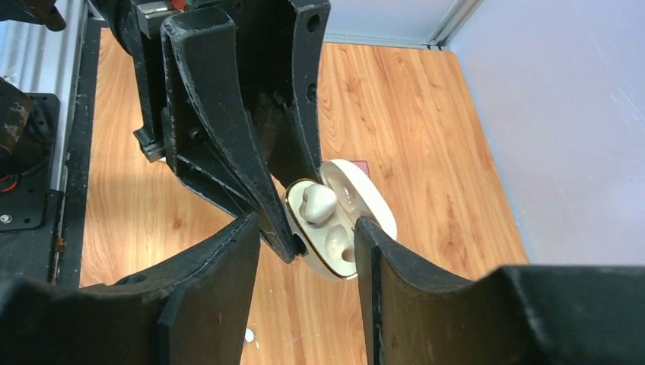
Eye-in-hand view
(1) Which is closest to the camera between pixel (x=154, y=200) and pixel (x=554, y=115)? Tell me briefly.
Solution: Pixel (x=154, y=200).
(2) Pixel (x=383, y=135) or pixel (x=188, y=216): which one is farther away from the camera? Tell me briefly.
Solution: Pixel (x=383, y=135), by depth.
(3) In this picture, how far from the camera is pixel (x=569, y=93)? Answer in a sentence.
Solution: That's 20.1 inches.
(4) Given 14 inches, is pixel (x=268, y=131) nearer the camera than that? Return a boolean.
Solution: true
